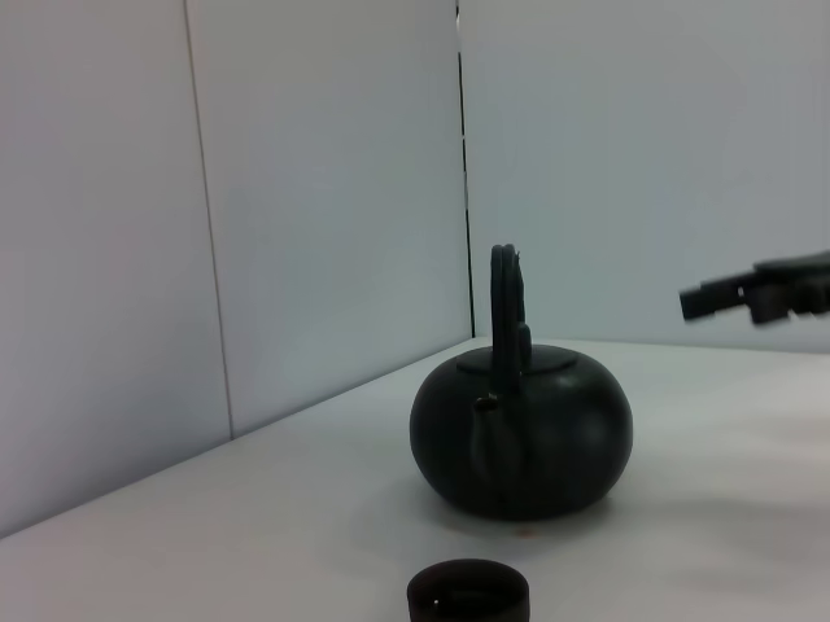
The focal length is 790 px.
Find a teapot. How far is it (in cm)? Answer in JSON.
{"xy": [523, 442], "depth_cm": 42.8}
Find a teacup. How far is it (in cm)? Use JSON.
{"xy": [468, 599], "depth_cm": 34.7}
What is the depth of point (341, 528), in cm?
46.8
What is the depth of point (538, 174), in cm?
89.2
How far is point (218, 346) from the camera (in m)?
0.64
